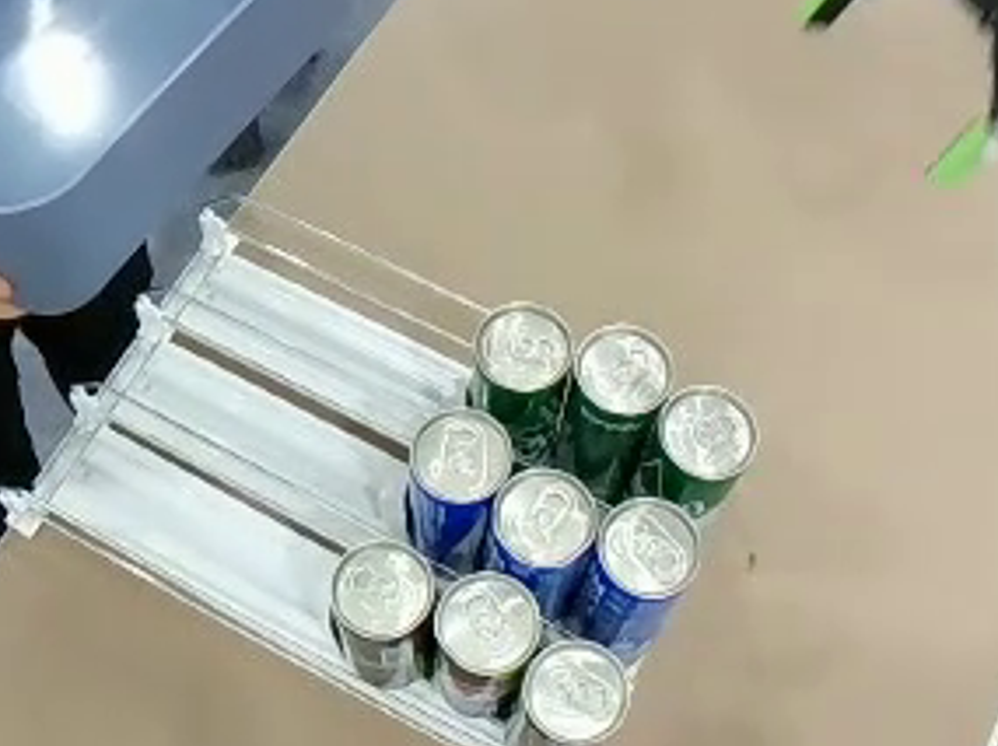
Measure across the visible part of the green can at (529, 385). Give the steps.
Real size ≈ 4.7 cm
Edges: (475, 379), (565, 389)
Size in the image = √((565 - 475)² + (389 - 379)²) = 91 px
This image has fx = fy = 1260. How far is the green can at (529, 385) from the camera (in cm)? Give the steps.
Distance = focal length × real size / size in the image = 1260 × 4.7 / 91 = 65.1 cm
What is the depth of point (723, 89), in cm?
87.8
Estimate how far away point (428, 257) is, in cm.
83.1
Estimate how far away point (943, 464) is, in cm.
75.2
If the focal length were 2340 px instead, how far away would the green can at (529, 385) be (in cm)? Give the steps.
Distance = focal length × real size / size in the image = 2340 × 4.7 / 91 = 120.9 cm
